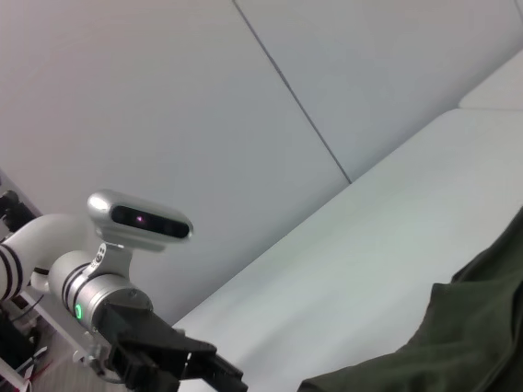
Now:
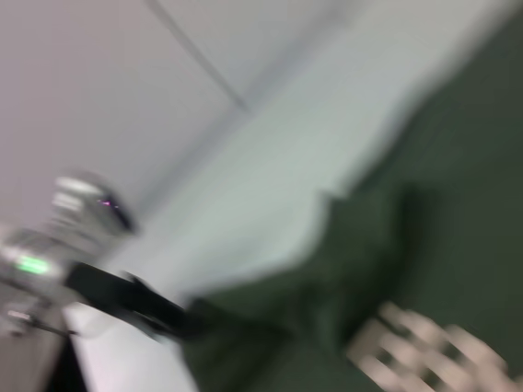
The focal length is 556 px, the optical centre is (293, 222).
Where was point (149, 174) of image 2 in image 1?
[262, 238]
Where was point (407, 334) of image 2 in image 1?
out of view
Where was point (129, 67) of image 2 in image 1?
[266, 137]
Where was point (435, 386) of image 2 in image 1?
out of view
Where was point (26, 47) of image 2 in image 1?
[181, 105]
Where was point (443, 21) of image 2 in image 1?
out of view
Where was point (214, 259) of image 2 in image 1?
[316, 337]
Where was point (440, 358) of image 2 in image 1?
out of view
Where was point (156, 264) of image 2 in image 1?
[256, 329]
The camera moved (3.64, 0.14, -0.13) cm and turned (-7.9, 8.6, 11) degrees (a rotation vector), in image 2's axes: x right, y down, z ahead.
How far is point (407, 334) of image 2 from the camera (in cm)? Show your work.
In image 1: out of view, so can't triangulate
Depth ≈ 37.1 cm
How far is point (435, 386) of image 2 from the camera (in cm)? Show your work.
In image 1: out of view, so can't triangulate
Depth ≈ 33.3 cm
